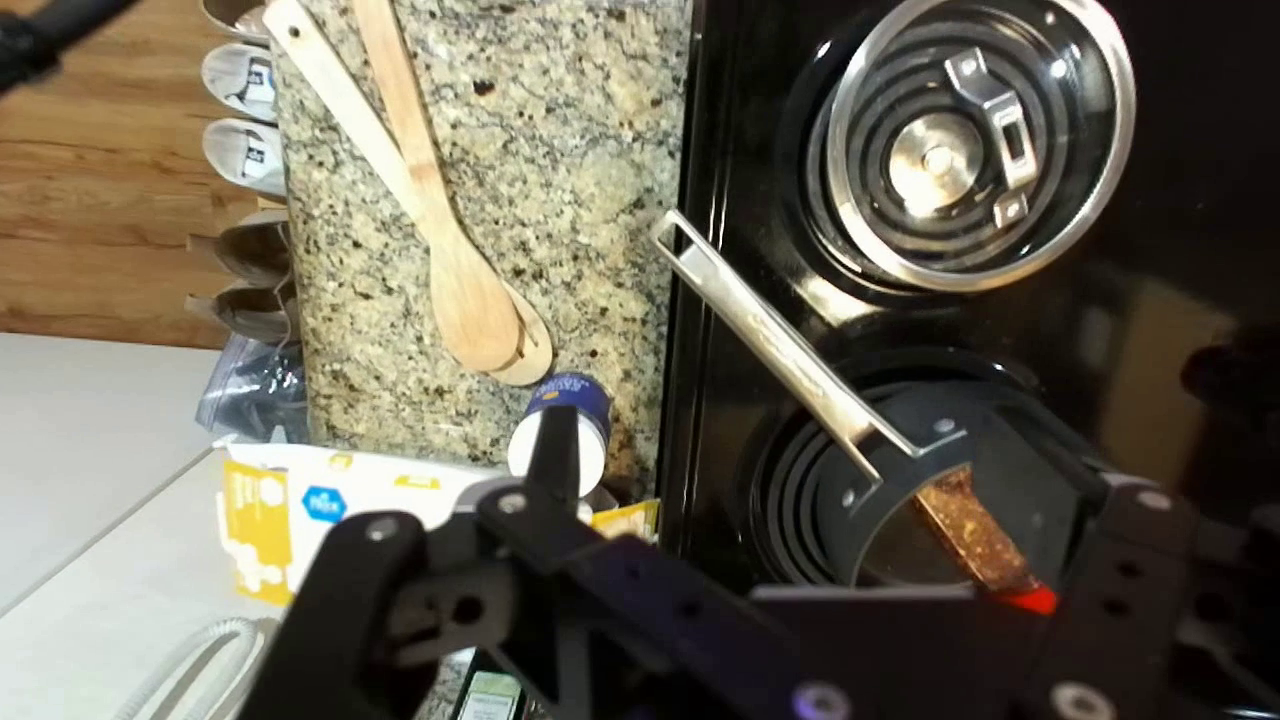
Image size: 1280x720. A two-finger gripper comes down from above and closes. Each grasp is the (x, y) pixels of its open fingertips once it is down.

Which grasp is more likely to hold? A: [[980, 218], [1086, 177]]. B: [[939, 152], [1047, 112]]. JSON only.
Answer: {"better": "B", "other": "slips"}

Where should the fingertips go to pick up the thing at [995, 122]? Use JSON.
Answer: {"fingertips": [[961, 155], [1030, 124]]}

